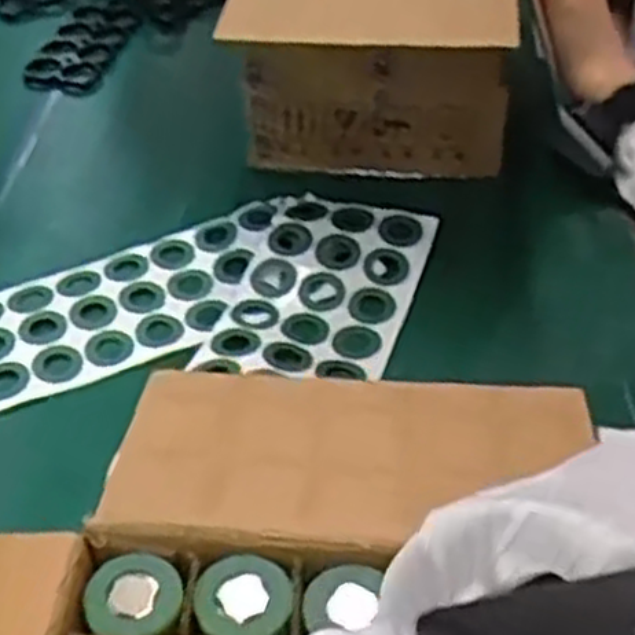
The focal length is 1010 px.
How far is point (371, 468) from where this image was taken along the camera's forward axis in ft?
1.246

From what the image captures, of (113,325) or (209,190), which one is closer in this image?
(113,325)

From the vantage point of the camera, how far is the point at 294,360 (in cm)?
61.1

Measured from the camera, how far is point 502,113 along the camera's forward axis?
69.4cm

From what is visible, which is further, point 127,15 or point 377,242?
point 127,15

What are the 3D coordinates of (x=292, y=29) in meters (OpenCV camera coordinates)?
(-0.015, -0.166, 0.579)

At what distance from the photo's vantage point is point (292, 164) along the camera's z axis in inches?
29.48

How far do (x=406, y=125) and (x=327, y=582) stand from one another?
1.458 feet

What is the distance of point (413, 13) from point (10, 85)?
0.392m

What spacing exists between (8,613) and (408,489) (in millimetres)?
145

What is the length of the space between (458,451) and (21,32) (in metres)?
0.655

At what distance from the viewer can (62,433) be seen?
566 mm

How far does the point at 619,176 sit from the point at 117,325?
14.14 inches

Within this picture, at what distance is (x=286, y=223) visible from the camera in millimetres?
678

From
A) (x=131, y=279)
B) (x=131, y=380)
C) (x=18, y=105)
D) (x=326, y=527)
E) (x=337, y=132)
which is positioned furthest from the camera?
(x=18, y=105)

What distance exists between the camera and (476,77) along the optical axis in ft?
2.221

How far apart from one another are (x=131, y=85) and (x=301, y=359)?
14.32 inches

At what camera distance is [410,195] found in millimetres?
717

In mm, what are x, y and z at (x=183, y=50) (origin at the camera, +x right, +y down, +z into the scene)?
(-121, -241, 899)

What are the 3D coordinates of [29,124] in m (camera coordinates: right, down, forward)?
(-0.234, -0.157, 0.804)

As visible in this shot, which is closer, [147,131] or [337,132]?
[337,132]

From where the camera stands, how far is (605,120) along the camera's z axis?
0.712 meters

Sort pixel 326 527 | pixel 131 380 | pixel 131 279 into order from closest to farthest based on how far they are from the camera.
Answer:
pixel 326 527, pixel 131 380, pixel 131 279
